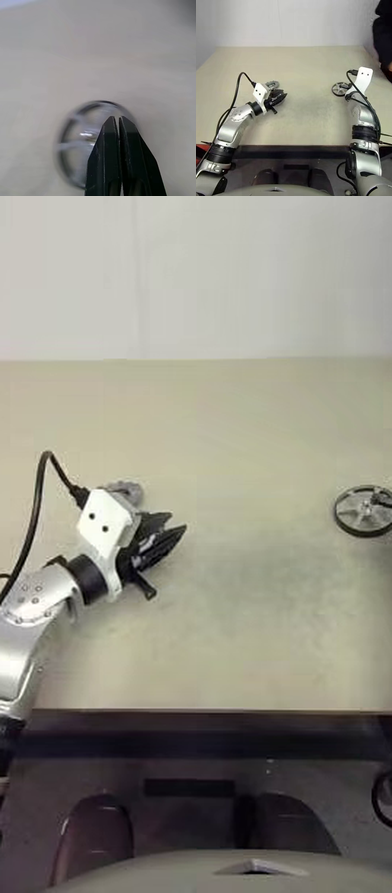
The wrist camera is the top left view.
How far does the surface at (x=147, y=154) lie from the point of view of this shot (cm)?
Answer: About 6.9 cm
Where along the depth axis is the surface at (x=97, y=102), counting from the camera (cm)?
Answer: About 13.3 cm
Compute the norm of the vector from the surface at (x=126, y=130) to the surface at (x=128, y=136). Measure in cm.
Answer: About 0.4 cm
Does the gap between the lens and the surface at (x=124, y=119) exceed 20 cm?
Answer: No
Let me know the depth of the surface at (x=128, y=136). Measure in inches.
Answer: About 2.9 in
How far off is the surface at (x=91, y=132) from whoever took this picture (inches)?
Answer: About 4.1 in
